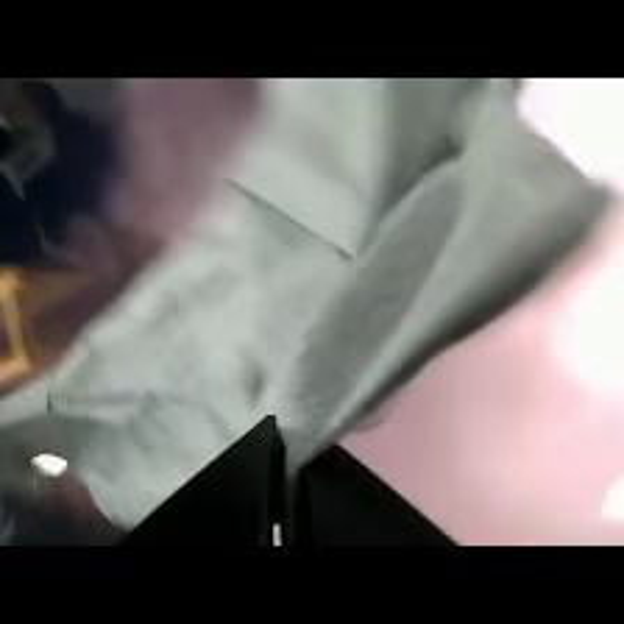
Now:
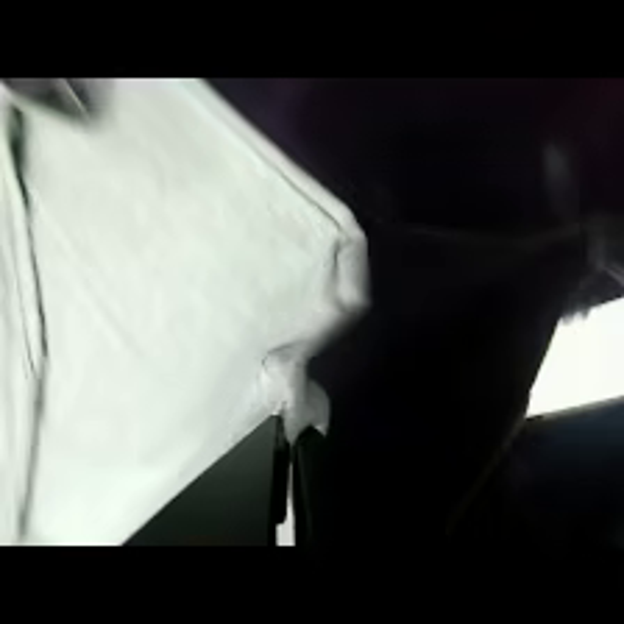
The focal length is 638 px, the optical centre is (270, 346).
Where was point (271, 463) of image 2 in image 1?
on the gripper
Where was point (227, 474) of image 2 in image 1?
on the gripper
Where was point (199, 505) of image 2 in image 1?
on the gripper
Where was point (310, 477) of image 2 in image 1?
on the gripper
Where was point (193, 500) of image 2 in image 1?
on the gripper
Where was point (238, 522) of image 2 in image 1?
on the gripper
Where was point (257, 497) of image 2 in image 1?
on the gripper
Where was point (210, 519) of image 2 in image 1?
on the gripper
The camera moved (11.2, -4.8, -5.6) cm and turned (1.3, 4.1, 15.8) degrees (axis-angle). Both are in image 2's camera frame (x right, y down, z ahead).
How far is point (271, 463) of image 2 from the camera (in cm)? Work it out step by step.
Match in image 1: it moves with the camera, so can't triangulate
Depth ≈ 13.4 cm
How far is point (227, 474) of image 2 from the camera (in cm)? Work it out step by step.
Match in image 1: it moves with the camera, so can't triangulate
Depth ≈ 12.6 cm
